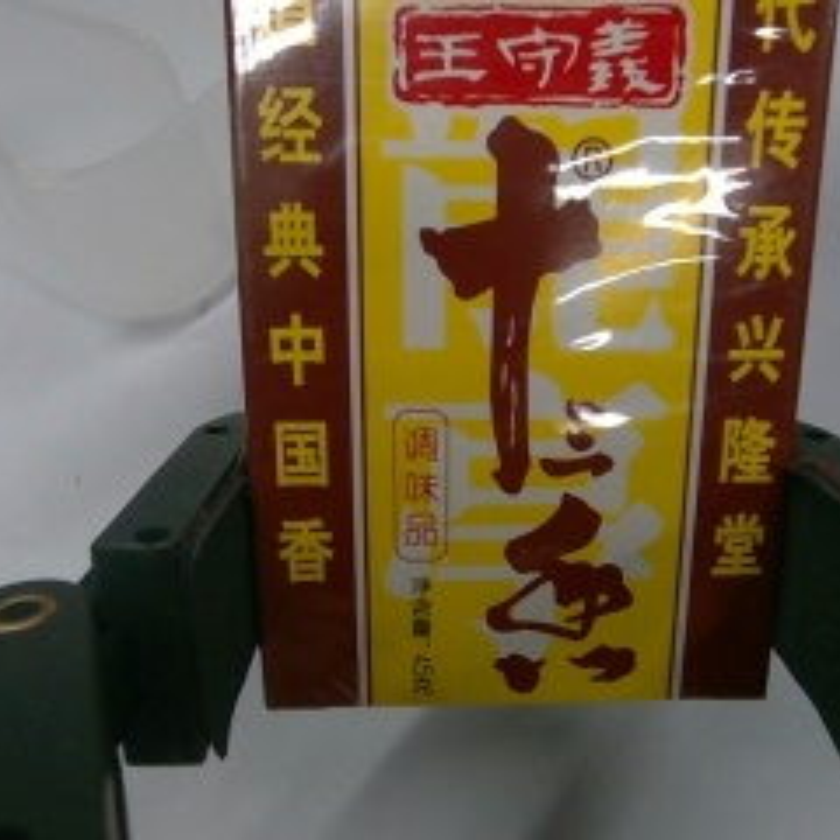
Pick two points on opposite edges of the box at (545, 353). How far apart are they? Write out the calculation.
Physical span ≈ 5.6 cm
Edges: (246, 353), (799, 353)
Apparent span = 799 - 246 = 553 px
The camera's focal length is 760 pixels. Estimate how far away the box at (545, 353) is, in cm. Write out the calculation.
Depth = focal length * physical span / apparent span = 760 * 5.6 / 553 = 7.7 cm
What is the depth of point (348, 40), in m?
0.071
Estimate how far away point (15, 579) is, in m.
0.152
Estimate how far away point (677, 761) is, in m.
0.125
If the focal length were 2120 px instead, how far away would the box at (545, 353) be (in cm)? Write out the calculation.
Depth = focal length * physical span / apparent span = 2120 * 5.6 / 553 = 21.5 cm
